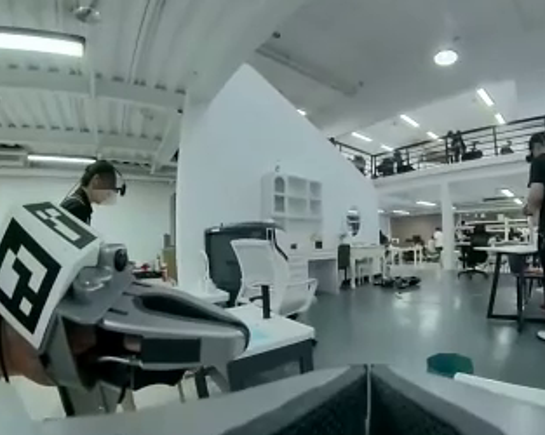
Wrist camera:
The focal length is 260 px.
**Say which is more distant from the camera: point [129, 192] or point [350, 315]. Use a full sentence.**
Measured from the camera, the farther of point [129, 192] and point [350, 315] is point [129, 192].

**point [345, 300] vs point [185, 287], which is further away
Use a full sentence.**
Of the pair point [345, 300] and point [185, 287], the one farther out is point [345, 300].

**How long would a straight line from point [350, 315] to point [531, 124] be? Use a full sentence.**
A straight line from point [350, 315] to point [531, 124] would be 20.0 feet long.

**Tell me the distance from the viewpoint to point [531, 124]. Use a full sentence.**
Measured from the camera, point [531, 124] is 12.9 feet away.

**Find the difference in distance from the camera, point [453, 237] versus point [493, 343]. Use a full sentence.**
Relative to point [493, 343], point [453, 237] is further back by 12.7 feet.

